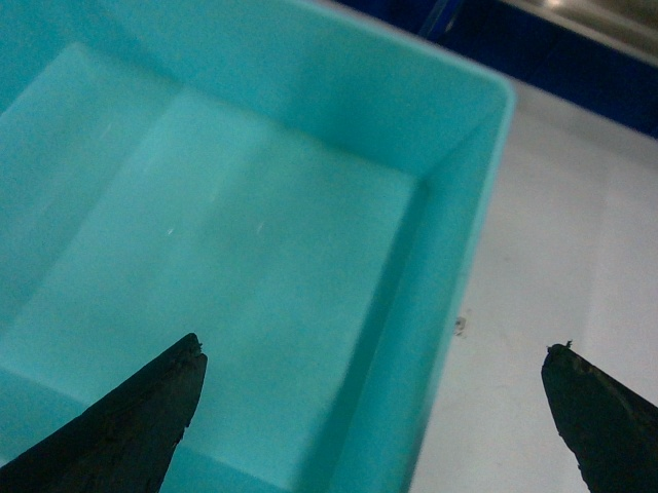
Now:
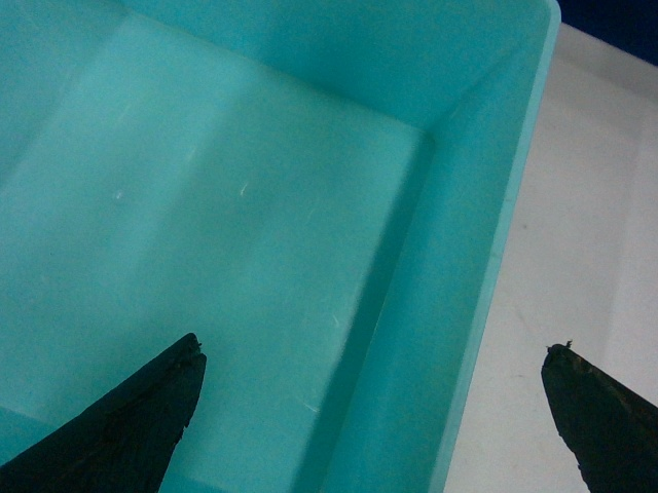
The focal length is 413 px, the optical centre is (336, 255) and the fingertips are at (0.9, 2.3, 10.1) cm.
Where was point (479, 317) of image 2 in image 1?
[450, 322]
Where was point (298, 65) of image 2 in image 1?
[312, 126]
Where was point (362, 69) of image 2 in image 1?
[367, 131]
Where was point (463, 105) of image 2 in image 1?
[449, 160]
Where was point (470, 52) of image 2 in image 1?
[453, 120]
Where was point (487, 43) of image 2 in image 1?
[465, 114]
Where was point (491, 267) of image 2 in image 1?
[461, 283]
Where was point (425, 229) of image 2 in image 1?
[420, 259]
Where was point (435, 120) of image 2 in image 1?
[429, 171]
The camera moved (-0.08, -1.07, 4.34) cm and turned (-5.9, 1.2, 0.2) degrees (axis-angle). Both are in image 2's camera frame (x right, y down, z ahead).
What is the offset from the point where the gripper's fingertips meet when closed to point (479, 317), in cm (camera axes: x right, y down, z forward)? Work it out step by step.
Same point in image 1: (450, 322)
Lens distortion: small
With the camera's turn undone = (450, 322) rotated by (5.9, -1.2, -0.2) degrees = (440, 278)
Shift in x = 440 − 479 = -39 px
Pixels from centre = 440 − 336 = 104 px
Depth = (focal length × move right − pixels from centre × move ahead) ÷ shift = (413 × (-0.08) − 104 × 4.34) ÷ (-39) = (-33.04 − 451.36) ÷ (-39) = -484.4 ÷ (-39) = 12.4 cm
Right of the camera = (x − centre x) × depth ÷ focal length = (479 − 336) × 12.4 ÷ 413 = 4.3 cm
Down from the camera = (y − centre y) × depth ÷ focal length = (317 − 255) × 12.4 ÷ 413 = 1.9 cm
Offset = (right, down, depth) − fingertips = (4.3, 1.9, 12.4) − (0.9, 2.3, 10.1) = (3.4, -0.4, 2.3) cm
Between the fingers? no
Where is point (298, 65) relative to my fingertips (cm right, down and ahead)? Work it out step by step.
Same point in image 1: (312, 126)
Lens distortion: small, but the parallax is too slight for a reliable depth
Estimated depth ≈ 24.6 cm
Right of the camera = (x − centre x) × depth ÷ focal length = (298 − 336) × 24.6 ÷ 413 = -2.3 cm
Down from the camera = (y − centre y) × depth ÷ focal length = (65 − 255) × 24.6 ÷ 413 = -11.3 cm
Offset = (right, down, depth) − fingertips = (-2.3, -11.3, 24.6) − (0.9, 2.3, 10.1) = (-3.2, -13.6, 14.5) cm
Between the fingers? no
